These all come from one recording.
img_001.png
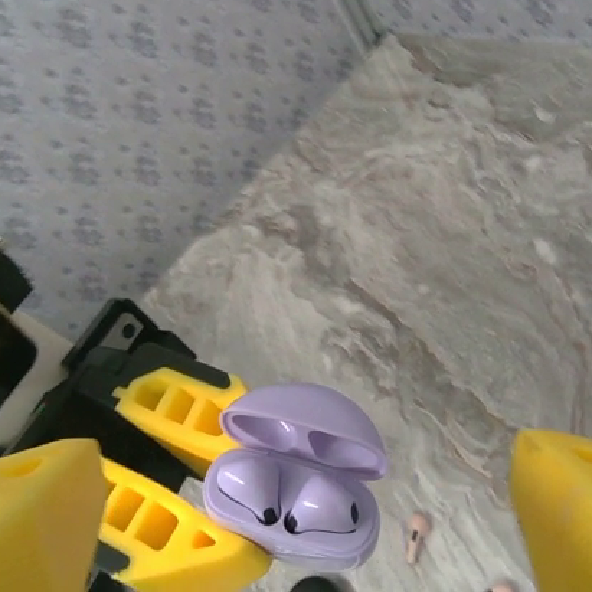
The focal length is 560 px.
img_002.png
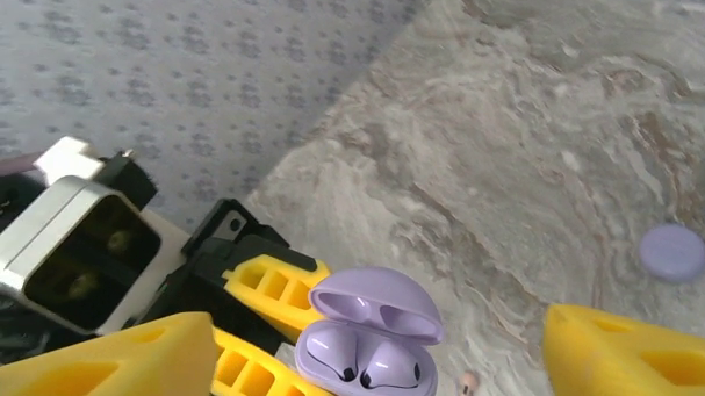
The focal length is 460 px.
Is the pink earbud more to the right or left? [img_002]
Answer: right
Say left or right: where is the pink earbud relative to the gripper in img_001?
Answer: right
